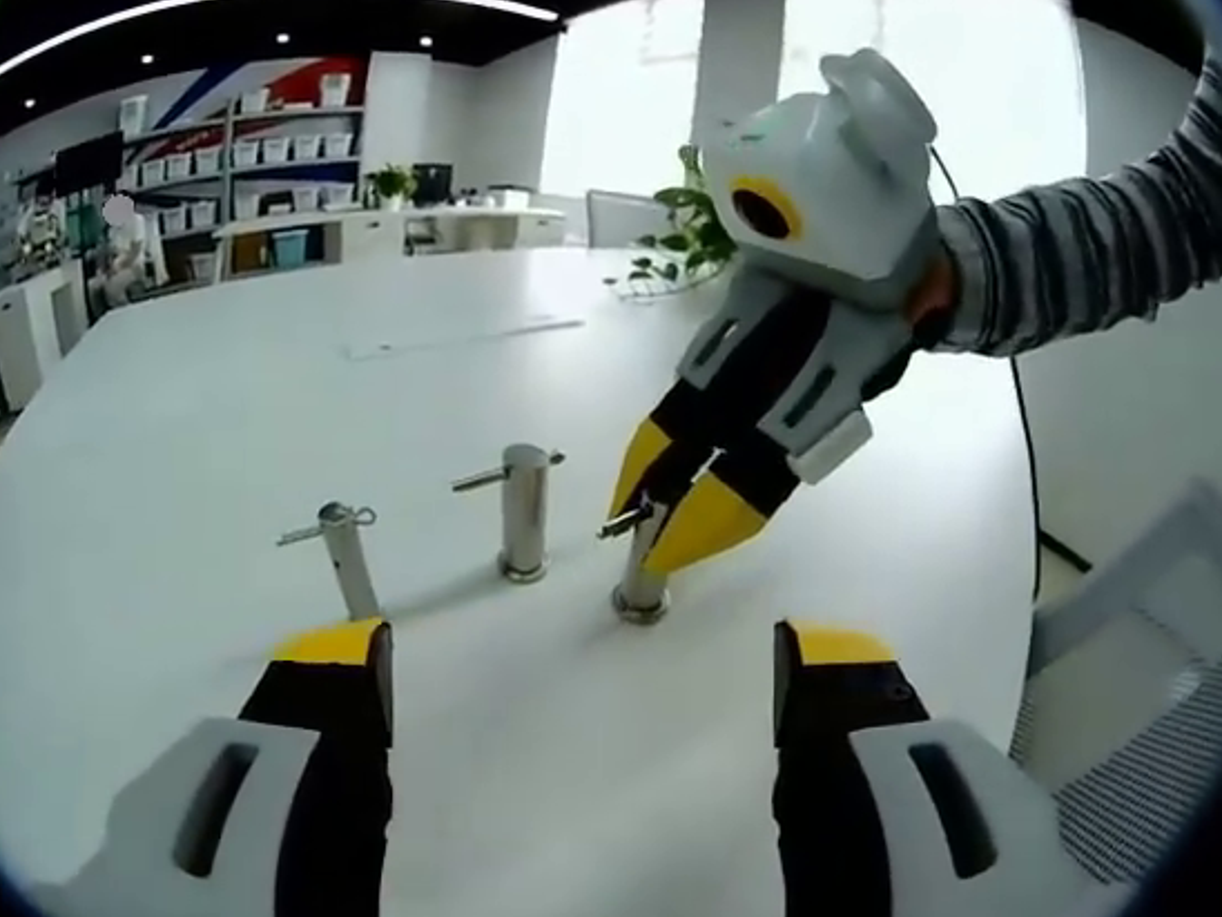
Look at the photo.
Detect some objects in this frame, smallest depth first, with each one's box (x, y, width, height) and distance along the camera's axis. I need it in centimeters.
green potted plant: [627, 145, 109, 145], 78.0 cm
white chair: [586, 190, 87, 58], 171.7 cm
green potted plant: [368, 165, 49, 47], 291.7 cm
white storage bin: [190, 199, 29, 31], 333.8 cm
black computer monitor: [413, 163, 40, 42], 351.0 cm
white storage bin: [263, 136, 27, 29], 351.8 cm
white storage bin: [292, 134, 31, 27], 368.3 cm
white storage bin: [319, 74, 31, 33], 375.5 cm
white storage bin: [323, 132, 32, 26], 390.9 cm
white storage bin: [321, 183, 34, 24], 394.6 cm

